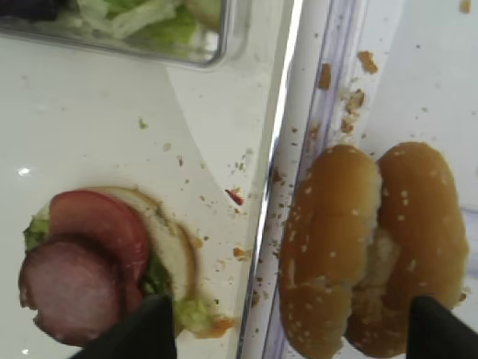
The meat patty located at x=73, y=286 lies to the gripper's left.
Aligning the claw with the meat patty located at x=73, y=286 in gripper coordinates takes 10.3 cm left and 4.0 cm down.
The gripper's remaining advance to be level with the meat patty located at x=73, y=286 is 8.7 cm.
